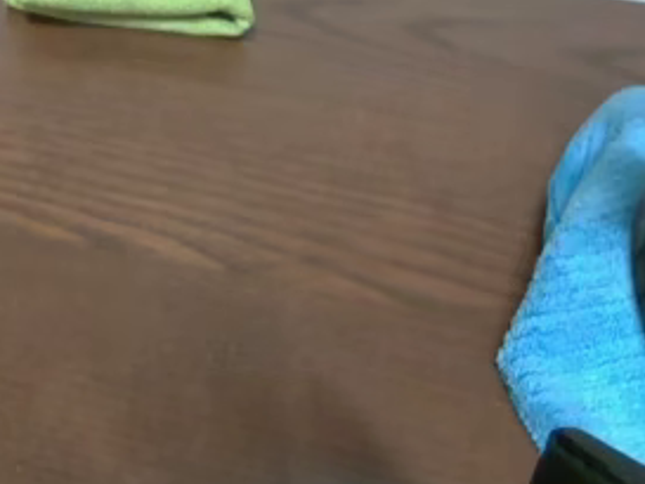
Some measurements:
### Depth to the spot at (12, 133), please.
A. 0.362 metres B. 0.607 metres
A

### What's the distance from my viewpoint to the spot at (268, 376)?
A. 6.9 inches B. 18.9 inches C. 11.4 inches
C

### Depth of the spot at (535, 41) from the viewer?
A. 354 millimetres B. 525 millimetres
B

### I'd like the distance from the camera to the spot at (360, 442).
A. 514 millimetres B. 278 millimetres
B

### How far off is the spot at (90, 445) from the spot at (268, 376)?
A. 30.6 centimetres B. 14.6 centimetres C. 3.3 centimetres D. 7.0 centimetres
D

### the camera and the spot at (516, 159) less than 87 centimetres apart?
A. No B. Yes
B

